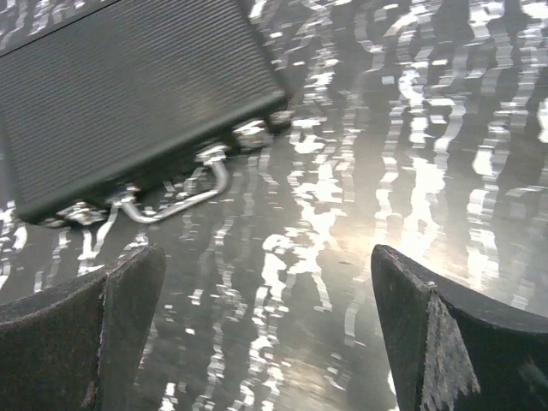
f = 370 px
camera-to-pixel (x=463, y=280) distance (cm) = 35
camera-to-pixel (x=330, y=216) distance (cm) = 38
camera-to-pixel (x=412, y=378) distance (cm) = 10
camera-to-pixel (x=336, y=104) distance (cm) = 41
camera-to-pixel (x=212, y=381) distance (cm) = 36
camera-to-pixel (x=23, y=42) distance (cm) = 42
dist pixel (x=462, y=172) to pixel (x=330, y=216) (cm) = 14
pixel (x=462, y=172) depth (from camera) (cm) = 37
